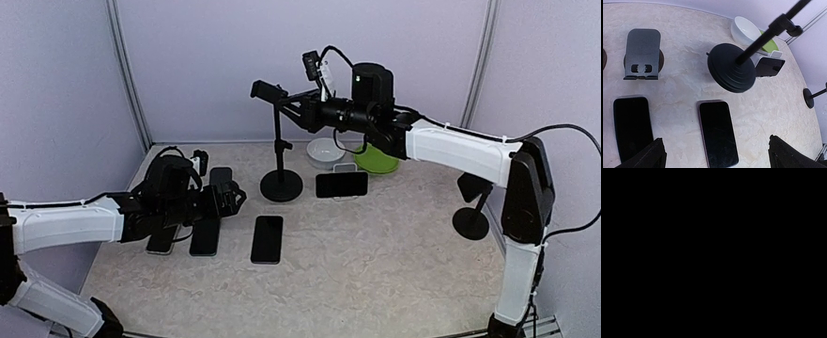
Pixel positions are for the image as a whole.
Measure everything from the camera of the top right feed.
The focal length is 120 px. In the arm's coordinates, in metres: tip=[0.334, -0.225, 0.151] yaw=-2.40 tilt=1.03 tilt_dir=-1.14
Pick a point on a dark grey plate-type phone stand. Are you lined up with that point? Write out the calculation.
Dark grey plate-type phone stand: at (642, 54)
Spot straight below the gripper: (682, 145)
Offset right in the image ≈ -0.103 m
Offset up in the image ≈ 0.148 m
Image right, in the arm's axes = (cos(yaw), sin(yaw)) = (cos(-2.40), sin(-2.40)) = (-0.737, -0.675)
Image up, in the arm's axes = (-sin(yaw), cos(yaw)) = (0.675, -0.737)
Move = offset right × image right + offset up × image up = -0.103 × (-0.737, -0.675) + 0.148 × (0.675, -0.737) = (0.176, -0.040) m
Goal = tip + move = (0.334, -0.225) + (0.176, -0.040) = (0.510, -0.265) m
Length of the move = √(0.176² + (-0.040)²) = 0.180 m
Lined up (within 0.02 m)? 0.180 ≥ 0.02, so no
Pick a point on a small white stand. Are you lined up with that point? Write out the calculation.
Small white stand: at (774, 54)
Spot straight below the gripper: (682, 145)
Offset right in the image ≈ 0.218 m
Offset up in the image ≈ 0.230 m
Image right, in the arm's axes = (cos(yaw), sin(yaw)) = (cos(-2.40), sin(-2.40)) = (-0.737, -0.675)
Image up, in the arm's axes = (-sin(yaw), cos(yaw)) = (0.675, -0.737)
Move = offset right × image right + offset up × image up = 0.218 × (-0.737, -0.675) + 0.230 × (0.675, -0.737) = (-0.005, -0.317) m
Goal = tip + move = (0.334, -0.225) + (-0.005, -0.317) = (0.329, -0.542) m
Length of the move = √((-0.005)² + (-0.317)²) = 0.317 m
Lined up (within 0.02 m)? 0.317 ≥ 0.02, so no
